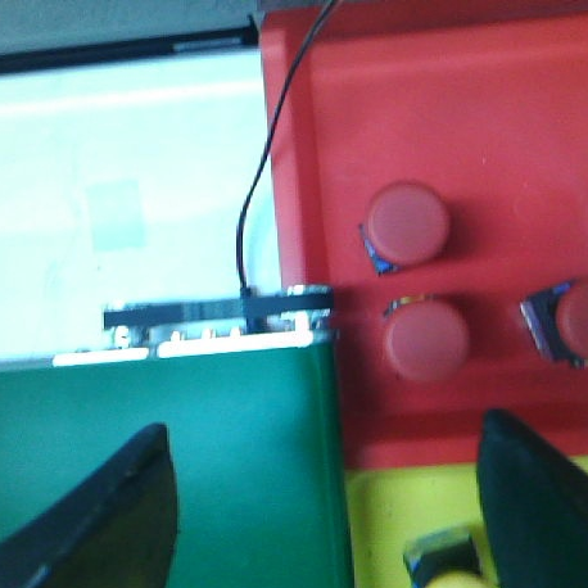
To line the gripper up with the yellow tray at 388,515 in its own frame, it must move 6.4 inches down.
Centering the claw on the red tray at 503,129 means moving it 3.8 inches right and 1.3 inches up.
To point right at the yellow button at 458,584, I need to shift 2.2 inches right and 5.4 inches down.
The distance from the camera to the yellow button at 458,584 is 10.5 inches.
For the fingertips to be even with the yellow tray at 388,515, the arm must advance 7.2 inches.
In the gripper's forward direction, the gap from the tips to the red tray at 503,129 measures 10.3 inches.
